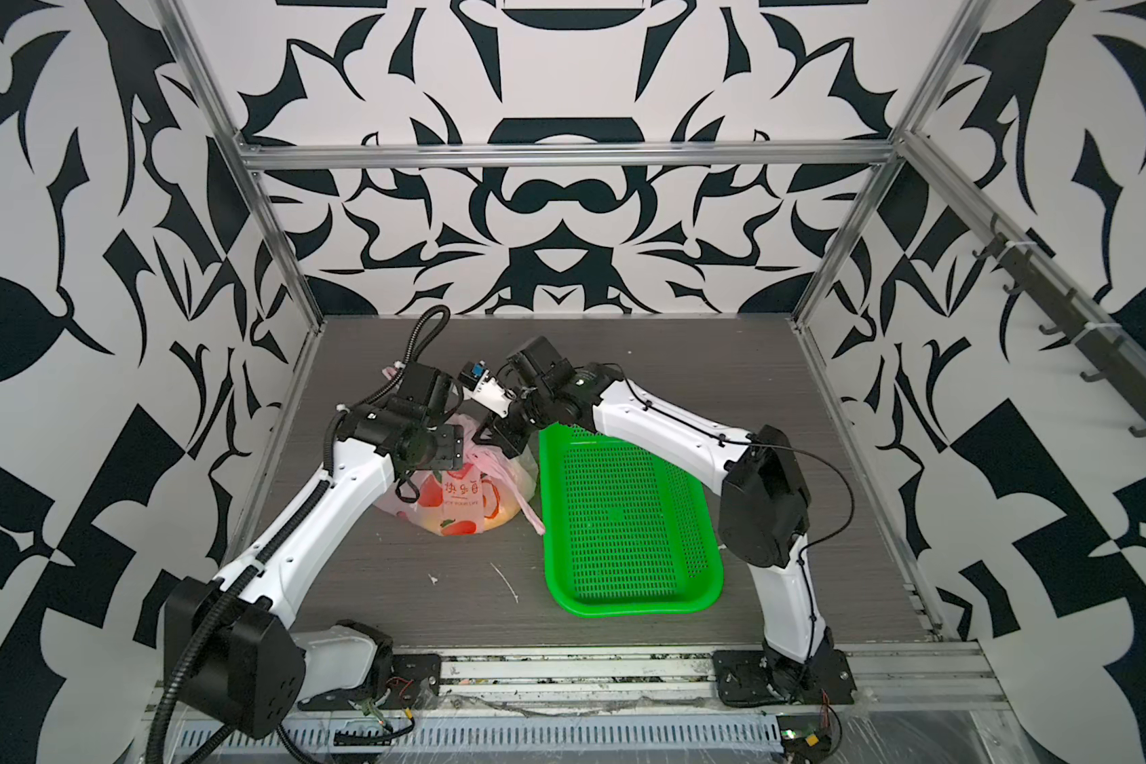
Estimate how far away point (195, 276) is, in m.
0.86
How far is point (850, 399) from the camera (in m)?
1.11
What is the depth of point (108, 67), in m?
0.69
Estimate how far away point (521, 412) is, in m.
0.75
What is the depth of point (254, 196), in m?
1.01
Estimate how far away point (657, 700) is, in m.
0.74
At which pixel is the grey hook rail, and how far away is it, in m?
(1115, 357), 0.560 m
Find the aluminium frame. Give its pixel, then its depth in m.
(933, 674), 0.778 m
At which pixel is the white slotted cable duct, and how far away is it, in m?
(696, 731), 0.718 m
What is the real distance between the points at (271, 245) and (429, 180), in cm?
38.1
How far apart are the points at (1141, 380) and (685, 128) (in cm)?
70.8
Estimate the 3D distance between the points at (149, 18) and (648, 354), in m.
1.06
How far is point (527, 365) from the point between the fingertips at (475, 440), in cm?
20.3
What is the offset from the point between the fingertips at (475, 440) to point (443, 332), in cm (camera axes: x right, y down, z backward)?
-2.9, -16.8, 12.4
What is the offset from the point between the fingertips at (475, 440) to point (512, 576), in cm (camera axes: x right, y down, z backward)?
6.0, 22.7, -1.2
